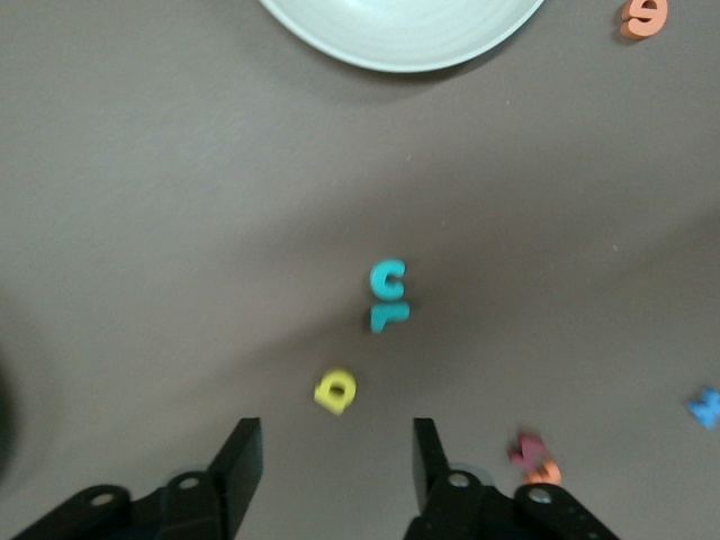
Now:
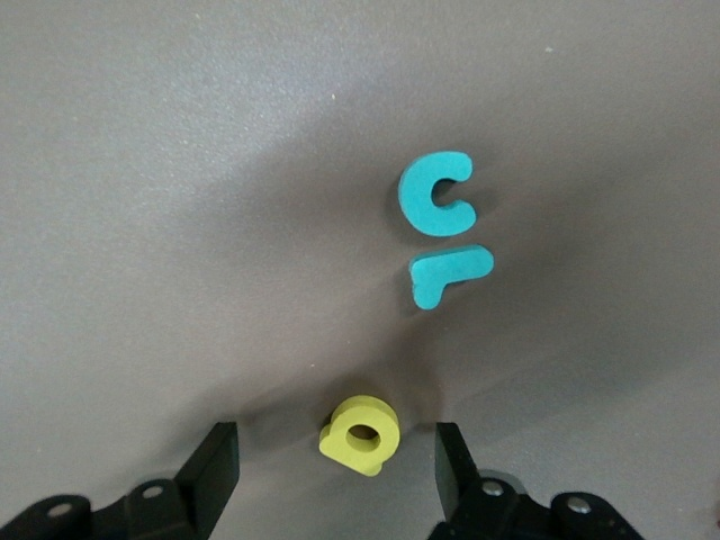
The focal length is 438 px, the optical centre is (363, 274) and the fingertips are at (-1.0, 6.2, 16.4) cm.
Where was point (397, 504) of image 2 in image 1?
[353, 434]
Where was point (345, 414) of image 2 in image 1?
[329, 378]
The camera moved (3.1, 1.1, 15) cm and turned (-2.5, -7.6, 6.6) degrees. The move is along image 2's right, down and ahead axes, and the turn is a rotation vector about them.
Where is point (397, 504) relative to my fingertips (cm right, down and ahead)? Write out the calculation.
In image 1: (353, 434)
Lens distortion: small
With the camera's turn undone = (353, 434) rotated by (2.5, 7.6, -6.6) degrees = (428, 411)
Shift in y = 411 - 504 = -93 px
Pixels from centre = 411 - 274 = 137 px
Depth = (focal length * move down - pixels from centre * move ahead) / shift = (438 * 1.1 - 137 * 15) / (-93) = (481.8 - 2055) / (-93) = -1573.2 / (-93) = 16.9 cm
Right of the camera = (x - centre x) * depth / focal length = (397 - 363) * 16.9 / 438 = 1.3 cm
Down from the camera = (y - centre y) * depth / focal length = (504 - 274) * 16.9 / 438 = 8.9 cm
Offset = (right, down, depth) - fingertips = (1.3, 8.9, 16.9) - (-1.0, 6.2, 16.4) = (2.3, 2.7, 0.5) cm
Between the fingers? no
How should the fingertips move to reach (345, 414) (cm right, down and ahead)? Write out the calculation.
In image 1: (329, 378)
Lens distortion: small
With the camera's turn undone = (329, 378) rotated by (2.5, 7.6, -6.6) degrees = (398, 358)
Shift in y = 358 - 414 = -56 px
Pixels from centre = 358 - 274 = 84 px
Depth = (focal length * move down - pixels from centre * move ahead) / shift = (438 * 1.1 - 84 * 15) / (-56) = (481.8 - 1260) / (-56) = -778.2 / (-56) = 13.9 cm
Right of the camera = (x - centre x) * depth / focal length = (345 - 363) * 13.9 / 438 = -0.6 cm
Down from the camera = (y - centre y) * depth / focal length = (414 - 274) * 13.9 / 438 = 4.4 cm
Offset = (right, down, depth) - fingertips = (-0.6, 4.4, 13.9) - (-1.0, 6.2, 16.4) = (0.4, -1.8, -2.5) cm
Between the fingers? no
